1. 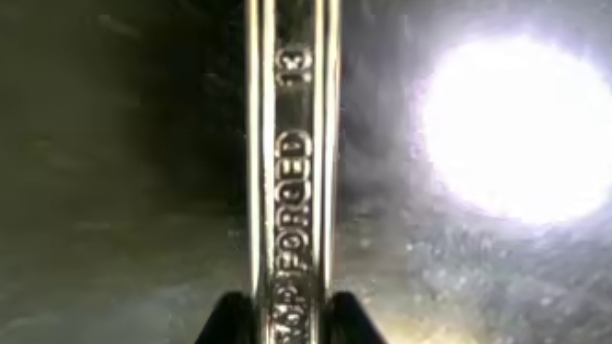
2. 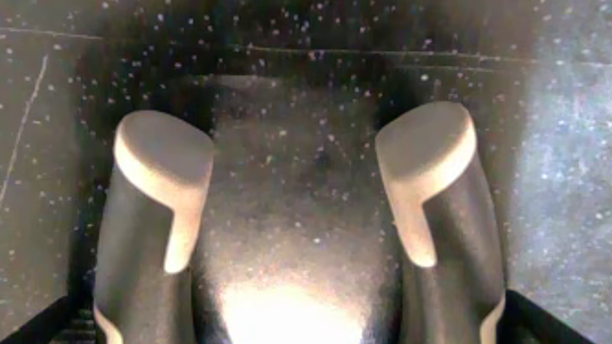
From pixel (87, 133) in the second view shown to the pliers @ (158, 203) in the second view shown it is 1.6 cm.
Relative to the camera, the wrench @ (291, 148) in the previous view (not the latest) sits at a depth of 8.5 cm.
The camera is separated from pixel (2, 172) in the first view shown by 10.5 cm.
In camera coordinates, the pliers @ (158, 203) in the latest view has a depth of 7.6 cm.
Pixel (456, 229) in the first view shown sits 11.7 cm from the camera.
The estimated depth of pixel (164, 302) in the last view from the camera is 8.4 cm.
